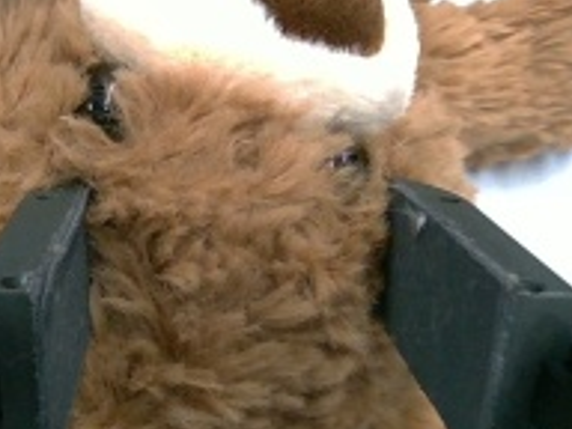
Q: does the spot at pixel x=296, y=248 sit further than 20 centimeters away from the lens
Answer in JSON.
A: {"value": false}
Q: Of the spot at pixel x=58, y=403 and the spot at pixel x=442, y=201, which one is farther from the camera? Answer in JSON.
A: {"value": "spot at pixel x=442, y=201"}
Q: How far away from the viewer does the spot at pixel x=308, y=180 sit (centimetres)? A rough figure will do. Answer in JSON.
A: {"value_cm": 9}
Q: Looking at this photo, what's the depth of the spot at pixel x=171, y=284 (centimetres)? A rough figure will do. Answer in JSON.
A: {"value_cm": 9}
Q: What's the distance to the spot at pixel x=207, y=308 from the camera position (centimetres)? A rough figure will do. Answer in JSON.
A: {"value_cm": 9}
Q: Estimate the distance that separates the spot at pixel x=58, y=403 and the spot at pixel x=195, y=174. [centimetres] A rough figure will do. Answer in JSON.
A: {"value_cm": 4}
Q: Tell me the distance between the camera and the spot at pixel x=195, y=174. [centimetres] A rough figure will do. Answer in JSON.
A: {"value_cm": 9}
